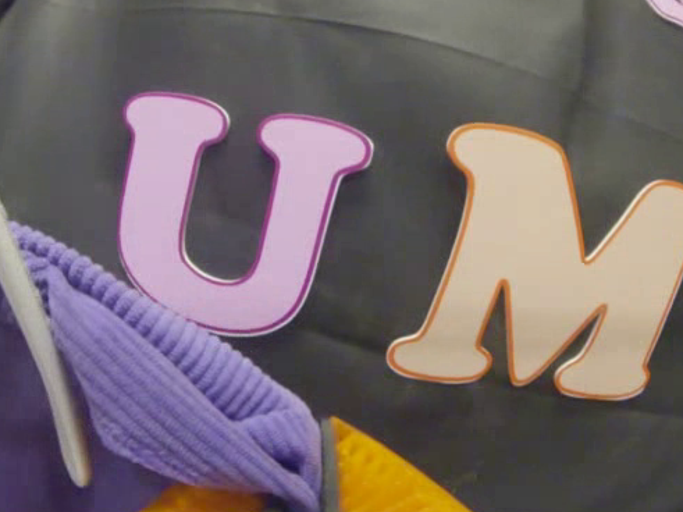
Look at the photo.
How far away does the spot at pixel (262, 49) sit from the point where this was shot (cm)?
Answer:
43.6 centimetres
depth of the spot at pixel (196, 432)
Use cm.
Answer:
9.2 centimetres
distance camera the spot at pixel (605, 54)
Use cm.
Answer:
40.6 centimetres
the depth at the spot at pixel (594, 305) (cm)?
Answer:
42.4 centimetres
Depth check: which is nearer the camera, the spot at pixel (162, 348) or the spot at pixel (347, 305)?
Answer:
The spot at pixel (162, 348)
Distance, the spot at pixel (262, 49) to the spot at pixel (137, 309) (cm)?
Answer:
43.5 centimetres
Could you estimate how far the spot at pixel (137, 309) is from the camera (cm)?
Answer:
10.1 centimetres
